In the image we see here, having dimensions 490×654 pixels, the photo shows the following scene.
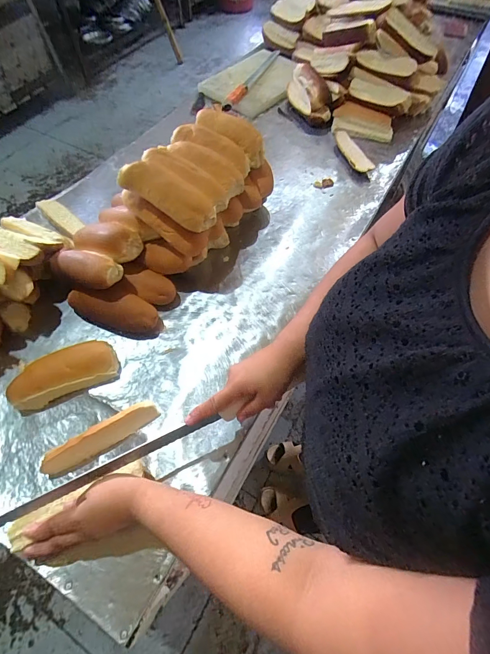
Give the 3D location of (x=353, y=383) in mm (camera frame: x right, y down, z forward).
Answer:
(77, 40, 229)

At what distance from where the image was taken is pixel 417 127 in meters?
0.86

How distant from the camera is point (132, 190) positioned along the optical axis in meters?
0.49

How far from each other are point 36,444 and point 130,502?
20.4cm

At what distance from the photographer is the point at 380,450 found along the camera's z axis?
188mm

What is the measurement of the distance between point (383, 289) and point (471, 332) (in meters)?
0.08

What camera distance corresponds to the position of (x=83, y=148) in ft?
6.84

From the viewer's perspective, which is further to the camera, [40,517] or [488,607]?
[40,517]

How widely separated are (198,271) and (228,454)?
0.35 meters

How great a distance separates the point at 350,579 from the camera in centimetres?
20.9

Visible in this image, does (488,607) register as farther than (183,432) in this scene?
No

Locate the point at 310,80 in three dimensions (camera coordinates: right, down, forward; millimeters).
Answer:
(169, -636, 822)

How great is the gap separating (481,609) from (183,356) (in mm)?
433

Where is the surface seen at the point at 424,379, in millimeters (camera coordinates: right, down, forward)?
(103, 30, 185)

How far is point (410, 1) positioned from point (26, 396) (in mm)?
1240

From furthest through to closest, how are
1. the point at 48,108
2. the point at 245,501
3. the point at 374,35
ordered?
1. the point at 48,108
2. the point at 245,501
3. the point at 374,35

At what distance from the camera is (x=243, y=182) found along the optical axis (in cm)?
58.9

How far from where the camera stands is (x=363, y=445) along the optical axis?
0.672ft

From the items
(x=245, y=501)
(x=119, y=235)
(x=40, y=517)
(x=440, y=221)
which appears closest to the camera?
(x=440, y=221)

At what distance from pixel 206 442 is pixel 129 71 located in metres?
2.74

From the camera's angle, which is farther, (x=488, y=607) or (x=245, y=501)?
(x=245, y=501)

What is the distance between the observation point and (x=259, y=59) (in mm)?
964

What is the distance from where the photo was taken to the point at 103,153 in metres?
2.12
